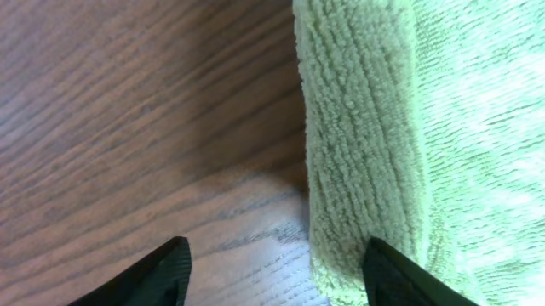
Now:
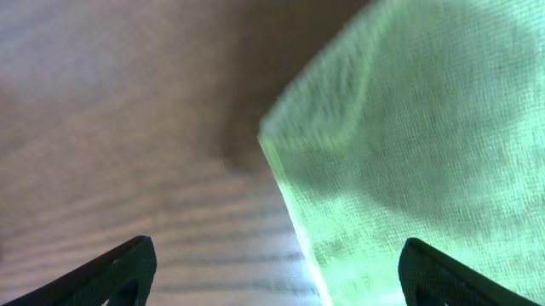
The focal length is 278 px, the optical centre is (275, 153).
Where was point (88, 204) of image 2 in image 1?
out of view
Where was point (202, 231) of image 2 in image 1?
[42, 279]
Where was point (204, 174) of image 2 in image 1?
[29, 226]
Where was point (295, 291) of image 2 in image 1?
out of view
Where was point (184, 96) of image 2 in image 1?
out of view
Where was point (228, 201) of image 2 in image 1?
[56, 245]
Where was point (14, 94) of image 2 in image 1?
out of view
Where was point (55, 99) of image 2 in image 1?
out of view
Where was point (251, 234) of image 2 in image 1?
[84, 270]
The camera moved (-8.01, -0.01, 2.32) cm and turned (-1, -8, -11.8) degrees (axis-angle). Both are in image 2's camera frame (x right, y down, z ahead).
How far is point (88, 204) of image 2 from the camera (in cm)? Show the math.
Match in image 1: out of view, so can't triangulate
Depth ≈ 17.3 cm
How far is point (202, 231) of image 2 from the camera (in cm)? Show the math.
Match in image 1: (42, 279)
Lens distortion: small
With the camera's turn undone = (42, 279) rotated by (1, 8, 11.8) degrees = (85, 220)
Parallax in x = 85 − 202 = -117 px
Pixels from centre = 85 − 275 = -190 px
Depth = (focal length × move right − pixels from centre × move ahead) ÷ parallax = (278 × (-8.01) − (-190) × 2.32) ÷ (-117) = (-2226.78 − (-440.8)) ÷ (-117) = -1785.98 ÷ (-117) = 15.3 cm
